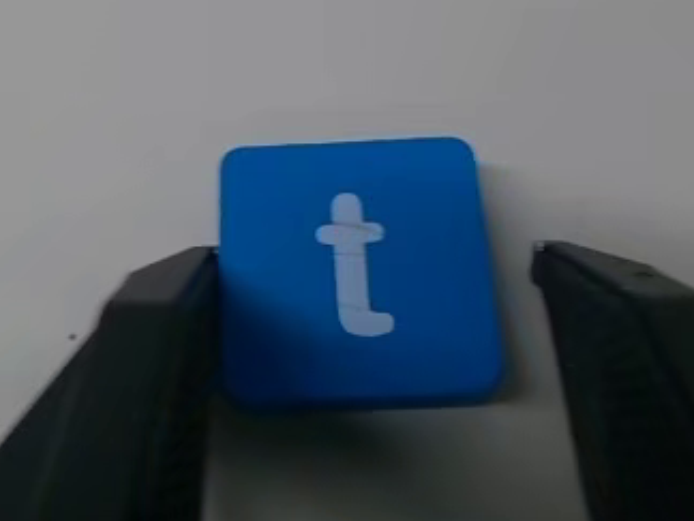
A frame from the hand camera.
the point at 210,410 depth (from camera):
98 mm
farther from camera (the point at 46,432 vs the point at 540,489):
the point at 540,489
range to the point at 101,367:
71 mm
